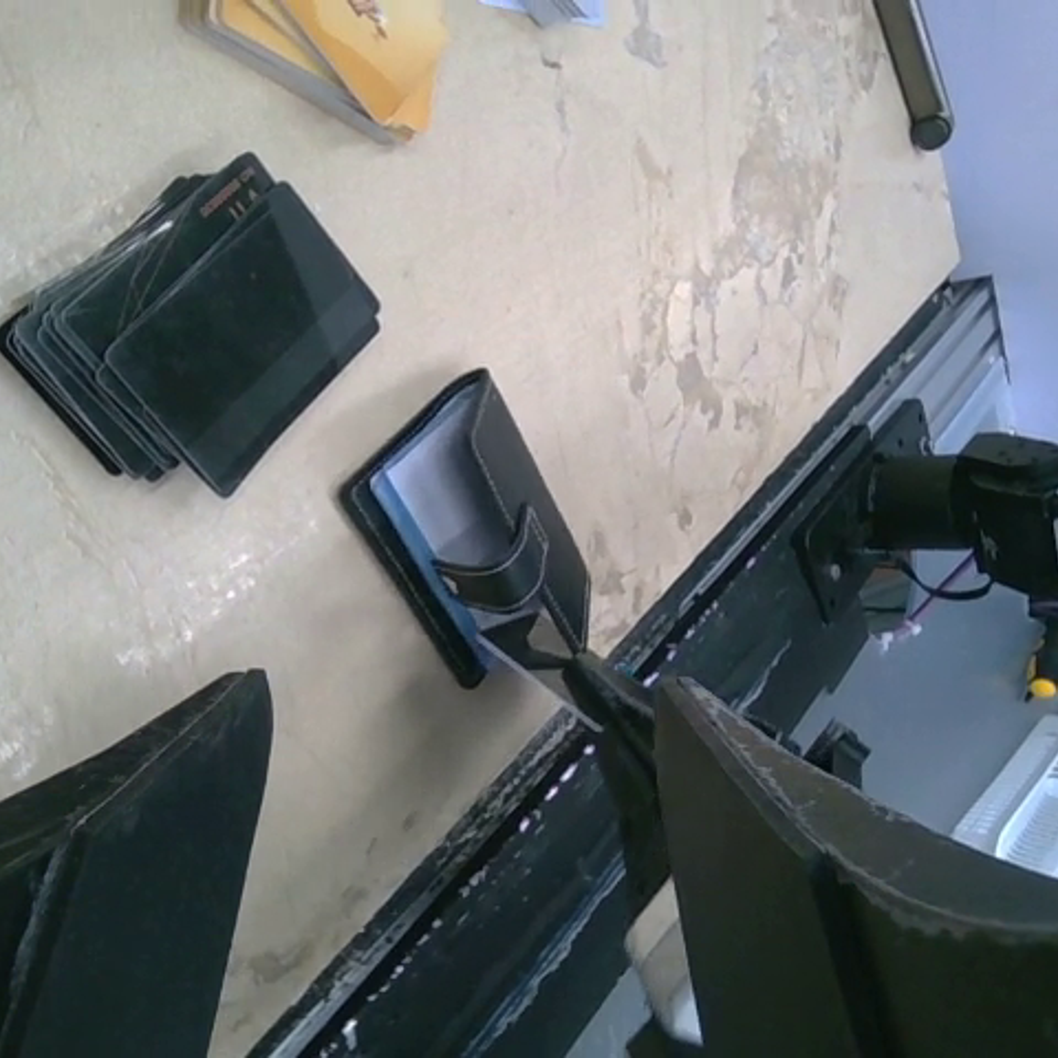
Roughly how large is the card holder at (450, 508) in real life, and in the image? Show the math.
True span: about 9.1 cm
Edge pixels: (408, 425), (521, 637)
Span in pixels = sqrt((521 - 408)^2 + (637 - 425)^2) = 240 px
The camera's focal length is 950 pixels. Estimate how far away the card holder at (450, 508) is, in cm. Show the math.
Depth = focal length * true span / span in pixels = 950 * 9.1 / 240 = 36.0 cm
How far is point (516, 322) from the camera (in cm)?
41.4
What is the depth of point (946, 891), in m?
0.07
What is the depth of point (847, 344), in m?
0.64
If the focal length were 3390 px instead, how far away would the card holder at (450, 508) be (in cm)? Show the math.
Depth = focal length * true span / span in pixels = 3390 * 9.1 / 240 = 128.5 cm
